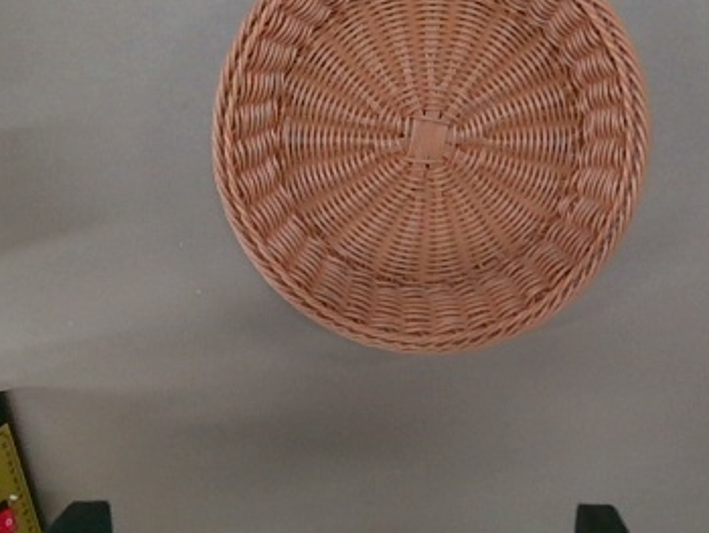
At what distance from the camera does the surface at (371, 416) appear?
Roughly 63.0cm from the viewpoint.
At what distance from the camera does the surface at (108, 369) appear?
Roughly 63.5cm from the viewpoint.
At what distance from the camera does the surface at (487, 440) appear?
Roughly 62.9cm from the viewpoint.
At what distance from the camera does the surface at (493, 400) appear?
Roughly 62.1cm from the viewpoint.
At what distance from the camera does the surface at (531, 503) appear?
Roughly 63.9cm from the viewpoint.
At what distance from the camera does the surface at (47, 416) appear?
Roughly 64.6cm from the viewpoint.
